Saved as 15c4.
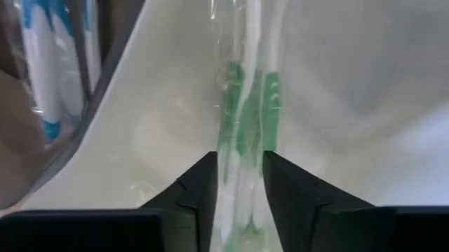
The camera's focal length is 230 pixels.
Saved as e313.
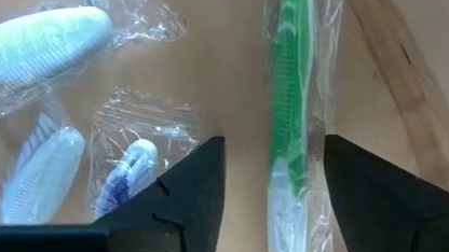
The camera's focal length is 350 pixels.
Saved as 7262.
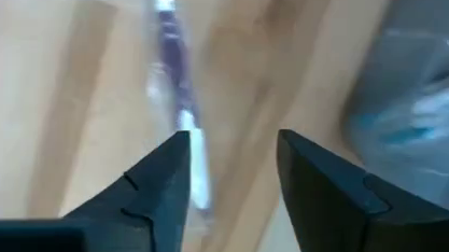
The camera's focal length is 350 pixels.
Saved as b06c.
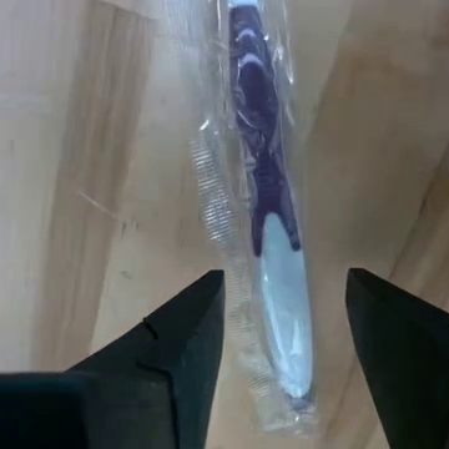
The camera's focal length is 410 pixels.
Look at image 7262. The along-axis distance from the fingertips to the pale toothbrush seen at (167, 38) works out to 0.07 meters.
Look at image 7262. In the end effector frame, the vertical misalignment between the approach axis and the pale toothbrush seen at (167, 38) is 0.02 meters up.
